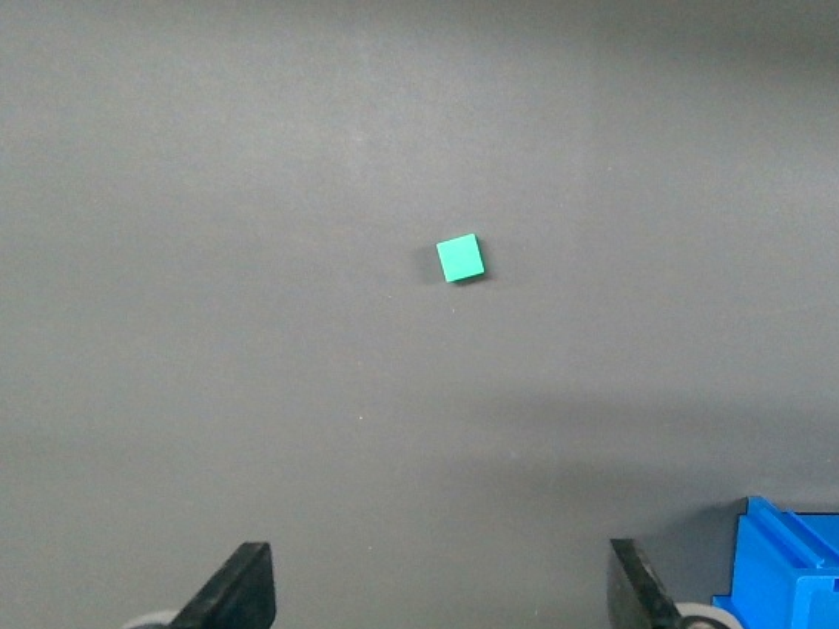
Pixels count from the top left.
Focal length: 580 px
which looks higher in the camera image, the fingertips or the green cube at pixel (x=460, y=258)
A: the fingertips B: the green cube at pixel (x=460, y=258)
B
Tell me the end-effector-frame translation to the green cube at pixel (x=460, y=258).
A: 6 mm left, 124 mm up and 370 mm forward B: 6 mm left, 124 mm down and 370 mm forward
A
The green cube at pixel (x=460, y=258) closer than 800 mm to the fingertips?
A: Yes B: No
A
